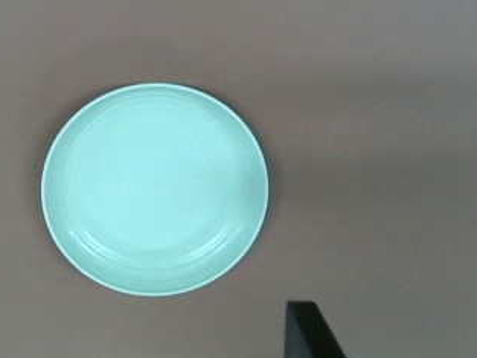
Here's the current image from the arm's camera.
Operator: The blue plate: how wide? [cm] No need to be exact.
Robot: The blue plate has a width of 20 cm.
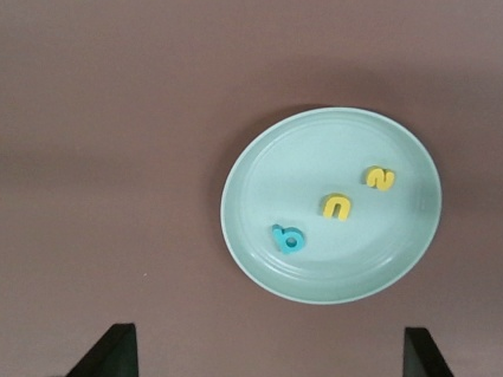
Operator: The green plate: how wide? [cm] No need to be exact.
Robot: The green plate has a width of 19 cm.
